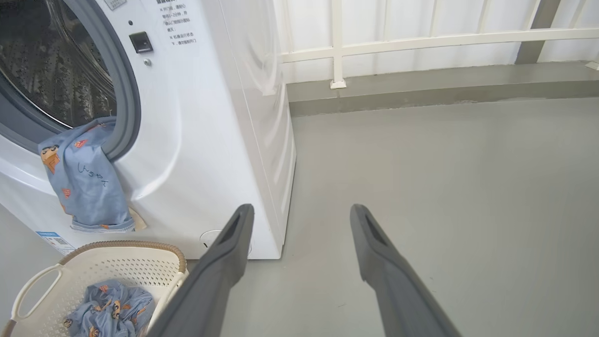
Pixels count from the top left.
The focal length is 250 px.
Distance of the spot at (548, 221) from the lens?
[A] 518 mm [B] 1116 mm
[A] 518 mm
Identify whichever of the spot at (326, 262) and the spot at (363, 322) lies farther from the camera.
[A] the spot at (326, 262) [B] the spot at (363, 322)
[A] the spot at (326, 262)
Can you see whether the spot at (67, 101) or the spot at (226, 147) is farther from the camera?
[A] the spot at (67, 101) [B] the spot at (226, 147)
[A] the spot at (67, 101)
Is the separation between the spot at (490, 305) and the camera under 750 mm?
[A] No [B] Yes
[B] Yes
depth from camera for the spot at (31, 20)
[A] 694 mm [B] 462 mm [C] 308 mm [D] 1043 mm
[B] 462 mm
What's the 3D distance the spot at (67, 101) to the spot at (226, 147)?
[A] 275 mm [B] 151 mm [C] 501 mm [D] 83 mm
[C] 501 mm
